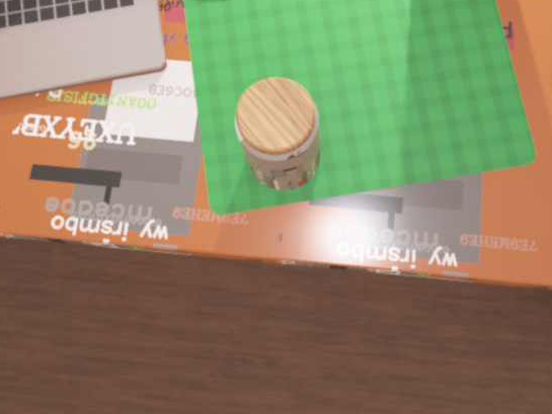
### Does the jar near x=279, y=133 lie beyond 80 cm of the camera? Answer yes or no.
No.

### What's the depth of the laptop near x=19, y=24 in this frame in centimetres?
81.8 cm.

### Let me know the depth of the point at x=311, y=115. Give it in centimetres.
63.2 cm.

### Quick check: how far is the point at x=371, y=383 from the laptop near x=19, y=24 in centimetres?
98.7 cm.

### Please report the distance between the lens and the point at x=371, y=383. Give it in centimetres.
142.7 cm.

### What's the z-distance of the point at x=86, y=13 from the camera in centimetres?
81.5 cm.

